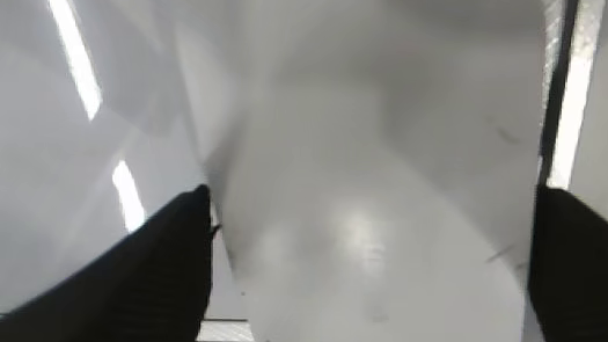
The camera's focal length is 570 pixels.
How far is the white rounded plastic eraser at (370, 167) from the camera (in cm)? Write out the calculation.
Real size ≈ 6.5 cm
Edges: (205, 167), (536, 167)
Size in the image = 536 - 205 = 331 px
Depth = focal length × real size / size in the image = 570 × 6.5 / 331 = 11.2 cm
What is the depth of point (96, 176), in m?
0.16
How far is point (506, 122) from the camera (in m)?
0.10
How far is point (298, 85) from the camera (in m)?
0.10
